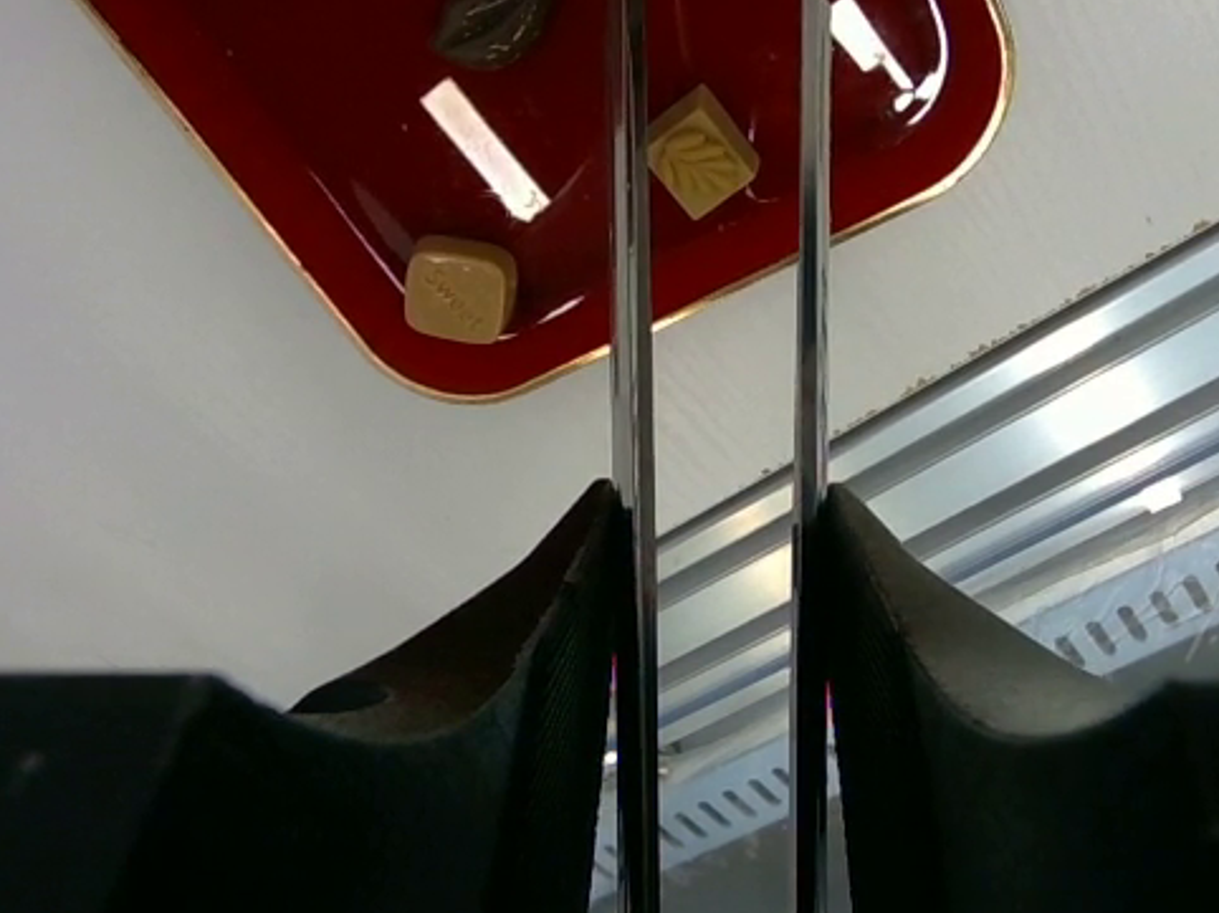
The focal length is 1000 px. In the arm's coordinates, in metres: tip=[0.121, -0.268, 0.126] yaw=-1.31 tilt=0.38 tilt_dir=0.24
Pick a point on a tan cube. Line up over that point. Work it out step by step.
Tan cube: pixel (701, 155)
Spot straight below the gripper: (718, 264)
Error right in the picture ≈ -0.003 m
Error up in the picture ≈ 0.028 m
Picture right, in the arm's axes = (cos(yaw), sin(yaw)) = (cos(-1.31), sin(-1.31)) = (0.258, -0.966)
Picture up, in the arm's axes = (-sin(yaw), cos(yaw)) = (0.966, 0.258)
Move = error right × picture right + error up × picture up = -0.003 × (0.258, -0.966) + 0.028 × (0.966, 0.258) = (0.026, 0.010) m
Target = tip + move = (0.121, -0.268) + (0.026, 0.010) = (0.147, -0.258) m
Length of the move = √(0.026² + 0.010²) = 0.028 m
Already lined up (within 0.02 m)? 0.028 ≥ 0.02, so no
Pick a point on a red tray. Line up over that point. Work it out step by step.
Red tray: pixel (279, 36)
Spot straight below the gripper: (718, 264)
Error right in the picture ≈ -0.098 m
Error up in the picture ≈ 0.051 m
Picture right, in the arm's axes = (cos(yaw), sin(yaw)) = (cos(-1.31), sin(-1.31)) = (0.258, -0.966)
Picture up, in the arm's axes = (-sin(yaw), cos(yaw)) = (0.966, 0.258)
Move = error right × picture right + error up × picture up = -0.098 × (0.258, -0.966) + 0.051 × (0.966, 0.258) = (0.024, 0.108) m
Target = tip + move = (0.121, -0.268) + (0.024, 0.108) = (0.145, -0.160) m
Length of the move = √(0.024² + 0.108²) = 0.111 m
Already lined up (within 0.02 m)? 0.111 ≥ 0.02, so no
